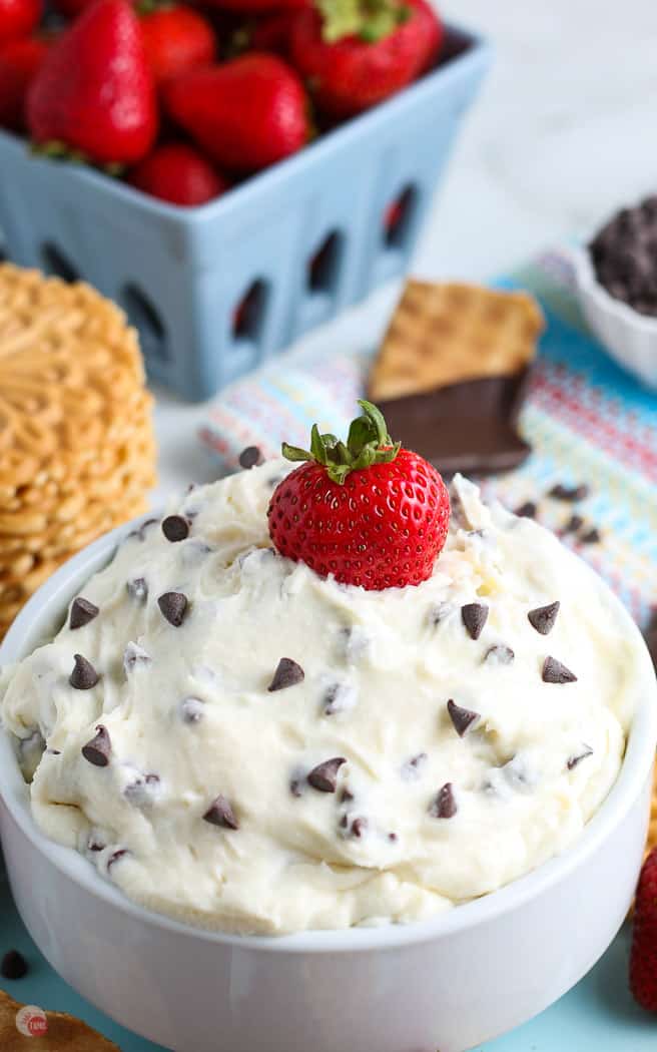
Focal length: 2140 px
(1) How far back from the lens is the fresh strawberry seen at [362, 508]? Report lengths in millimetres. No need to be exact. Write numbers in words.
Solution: Three hundred ninety-one millimetres
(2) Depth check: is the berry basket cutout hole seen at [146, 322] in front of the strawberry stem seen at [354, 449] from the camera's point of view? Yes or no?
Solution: No
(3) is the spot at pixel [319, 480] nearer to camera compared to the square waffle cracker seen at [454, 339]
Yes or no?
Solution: Yes
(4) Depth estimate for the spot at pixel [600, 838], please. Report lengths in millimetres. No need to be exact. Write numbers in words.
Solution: Three hundred eighty-three millimetres
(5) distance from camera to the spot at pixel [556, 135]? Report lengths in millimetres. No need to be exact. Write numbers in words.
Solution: Seven hundred twenty-seven millimetres
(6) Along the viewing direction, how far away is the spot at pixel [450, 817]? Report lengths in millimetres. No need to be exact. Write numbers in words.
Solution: Three hundred seventy-six millimetres
